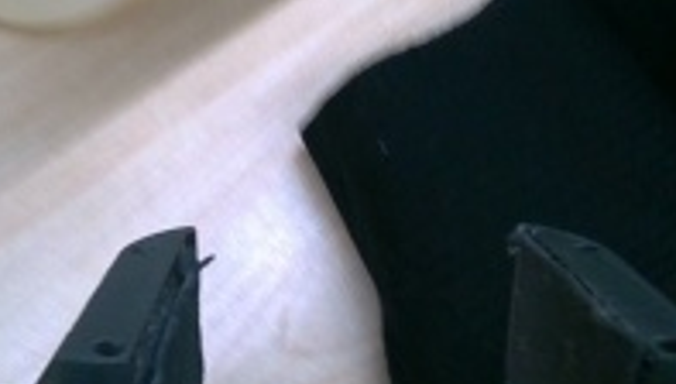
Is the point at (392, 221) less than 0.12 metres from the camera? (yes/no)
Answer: No.
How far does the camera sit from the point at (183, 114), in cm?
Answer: About 17.2 centimetres.
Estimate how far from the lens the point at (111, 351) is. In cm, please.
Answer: It's 7.6 centimetres away.
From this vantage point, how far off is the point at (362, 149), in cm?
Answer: That's 16.4 centimetres.
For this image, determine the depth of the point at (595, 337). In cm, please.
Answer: 7.4 centimetres from the camera.
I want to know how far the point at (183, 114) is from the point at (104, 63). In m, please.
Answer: Somewhere around 0.023 metres.
